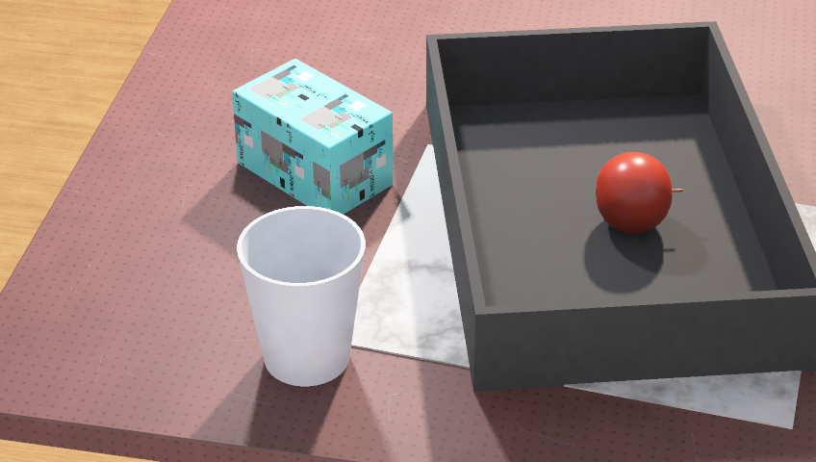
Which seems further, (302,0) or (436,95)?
(302,0)

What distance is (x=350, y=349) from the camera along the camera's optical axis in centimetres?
129.7

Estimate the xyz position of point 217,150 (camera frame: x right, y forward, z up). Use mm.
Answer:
(-167, 1521, 71)

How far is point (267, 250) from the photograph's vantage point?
1.28 metres

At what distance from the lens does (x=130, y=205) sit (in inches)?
57.42

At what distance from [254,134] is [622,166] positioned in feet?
1.03

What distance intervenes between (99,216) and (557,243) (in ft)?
1.25

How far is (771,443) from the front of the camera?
1235 mm

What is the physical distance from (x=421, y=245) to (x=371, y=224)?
0.05 m

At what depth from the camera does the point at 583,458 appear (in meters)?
1.22

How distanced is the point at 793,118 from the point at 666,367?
1.240ft

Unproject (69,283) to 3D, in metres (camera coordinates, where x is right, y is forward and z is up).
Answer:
(-0.269, 1.378, -0.042)

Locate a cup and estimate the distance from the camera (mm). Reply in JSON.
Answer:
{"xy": [303, 313], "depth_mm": 1223}

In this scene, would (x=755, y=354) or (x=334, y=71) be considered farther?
(x=334, y=71)

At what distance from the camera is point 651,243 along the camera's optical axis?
4.629 ft

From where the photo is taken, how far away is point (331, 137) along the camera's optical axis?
1.41 m

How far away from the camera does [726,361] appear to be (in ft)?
4.20

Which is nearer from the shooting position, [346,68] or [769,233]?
[769,233]
